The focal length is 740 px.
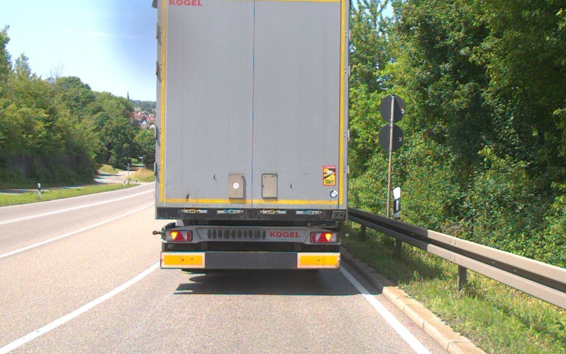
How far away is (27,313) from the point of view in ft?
26.9

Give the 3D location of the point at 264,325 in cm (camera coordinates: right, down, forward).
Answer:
(-19, 147, 775)

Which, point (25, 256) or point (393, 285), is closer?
point (393, 285)

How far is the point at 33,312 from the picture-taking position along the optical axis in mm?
8251

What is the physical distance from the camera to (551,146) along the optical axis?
14664 mm

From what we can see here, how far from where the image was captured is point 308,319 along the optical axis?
8.10 meters

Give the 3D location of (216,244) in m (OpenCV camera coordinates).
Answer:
(-0.94, 0.91, 10.47)

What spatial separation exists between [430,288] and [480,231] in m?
5.79

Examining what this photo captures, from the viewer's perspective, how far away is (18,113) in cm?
7389

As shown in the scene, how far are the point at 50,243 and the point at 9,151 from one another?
2307 inches

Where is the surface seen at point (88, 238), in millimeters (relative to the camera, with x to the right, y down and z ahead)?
(-4786, 1450, 18276)

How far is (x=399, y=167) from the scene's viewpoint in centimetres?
2361

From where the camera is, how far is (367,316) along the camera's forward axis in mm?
9288

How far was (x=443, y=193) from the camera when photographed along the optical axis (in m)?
18.5

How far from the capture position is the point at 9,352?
643 centimetres

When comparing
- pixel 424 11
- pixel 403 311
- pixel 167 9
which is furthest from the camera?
pixel 424 11

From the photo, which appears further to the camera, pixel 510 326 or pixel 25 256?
pixel 25 256

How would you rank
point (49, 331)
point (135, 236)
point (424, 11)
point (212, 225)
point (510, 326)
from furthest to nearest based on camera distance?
point (135, 236) > point (424, 11) > point (212, 225) > point (49, 331) > point (510, 326)

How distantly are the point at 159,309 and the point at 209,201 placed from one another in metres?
1.64

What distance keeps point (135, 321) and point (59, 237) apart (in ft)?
35.6

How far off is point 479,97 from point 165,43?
955 centimetres

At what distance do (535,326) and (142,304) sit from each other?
4.53 metres

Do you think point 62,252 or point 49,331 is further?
point 62,252
